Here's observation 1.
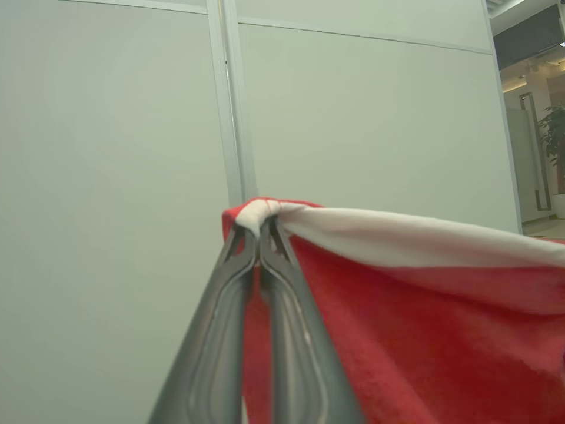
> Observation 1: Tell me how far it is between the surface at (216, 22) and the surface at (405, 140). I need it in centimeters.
61.5 centimetres
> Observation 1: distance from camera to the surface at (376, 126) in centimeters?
84.2 centimetres
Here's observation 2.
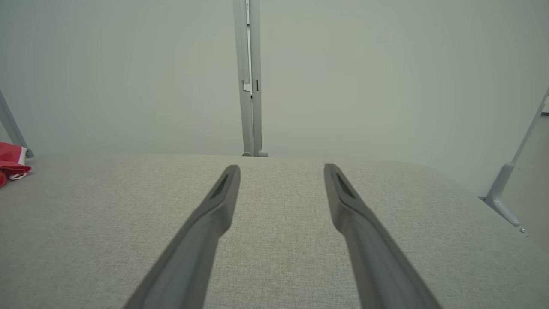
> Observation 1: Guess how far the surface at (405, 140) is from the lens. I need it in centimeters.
88.7 centimetres
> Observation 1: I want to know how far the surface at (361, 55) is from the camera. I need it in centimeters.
83.4 centimetres
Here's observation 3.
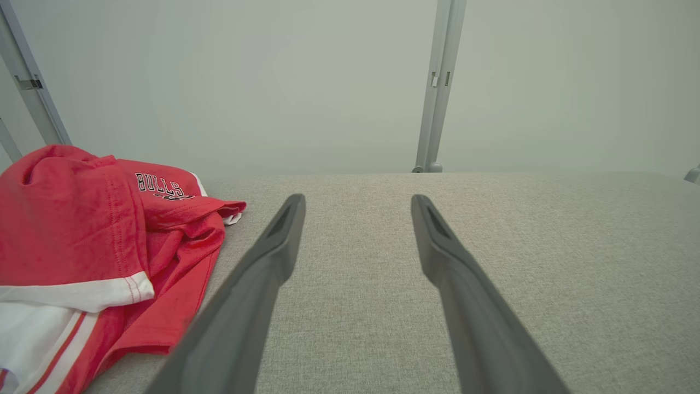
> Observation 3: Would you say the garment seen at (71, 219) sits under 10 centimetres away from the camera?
no
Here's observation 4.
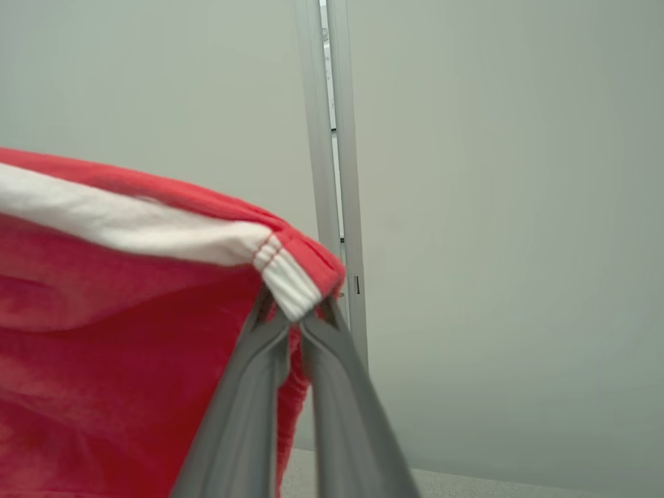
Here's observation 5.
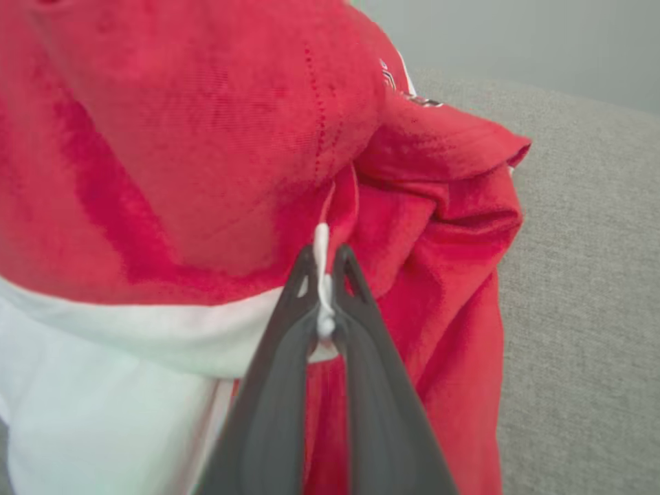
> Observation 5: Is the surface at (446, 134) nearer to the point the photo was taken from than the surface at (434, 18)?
yes
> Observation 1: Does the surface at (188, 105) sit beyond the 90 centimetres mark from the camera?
no
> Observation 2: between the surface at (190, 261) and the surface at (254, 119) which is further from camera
the surface at (254, 119)
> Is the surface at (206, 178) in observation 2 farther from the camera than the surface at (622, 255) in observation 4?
no
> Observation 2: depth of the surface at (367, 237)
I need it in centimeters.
7.0 centimetres
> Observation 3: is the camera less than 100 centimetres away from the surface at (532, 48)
yes
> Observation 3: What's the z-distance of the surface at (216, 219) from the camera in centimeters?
30.1 centimetres
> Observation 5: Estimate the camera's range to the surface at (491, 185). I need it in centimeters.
13.9 centimetres
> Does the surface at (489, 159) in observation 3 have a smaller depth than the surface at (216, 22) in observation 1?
no
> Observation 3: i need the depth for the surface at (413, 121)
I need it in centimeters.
73.5 centimetres
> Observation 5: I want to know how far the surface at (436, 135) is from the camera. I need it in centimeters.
11.9 centimetres
